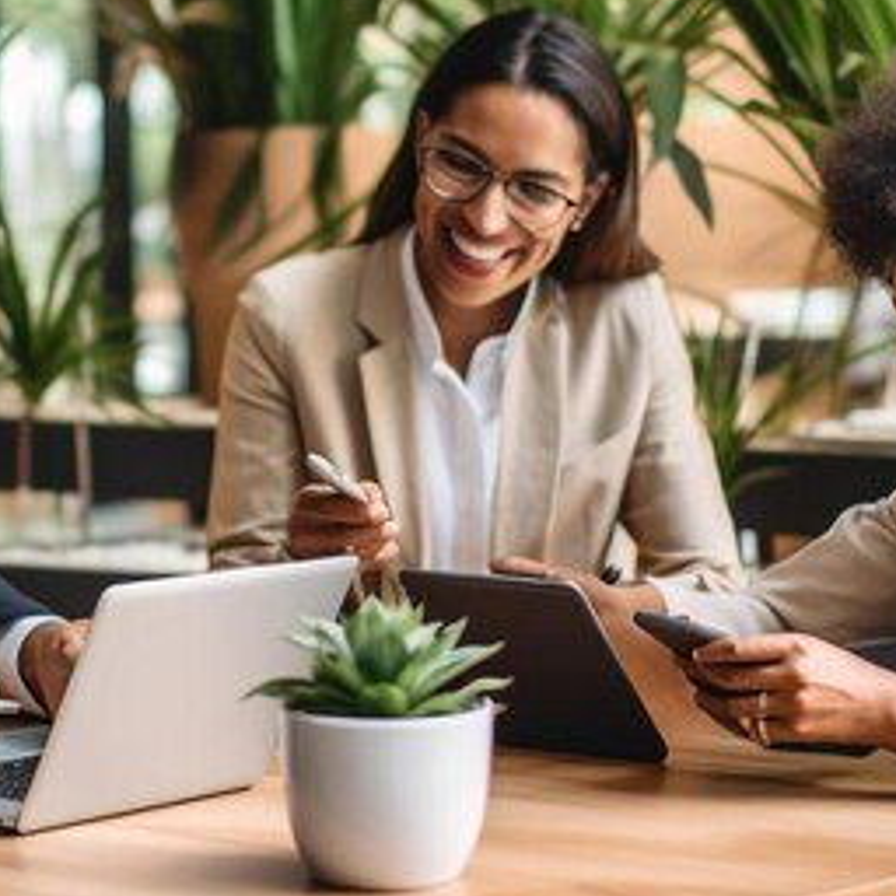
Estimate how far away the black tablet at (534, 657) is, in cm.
240.2
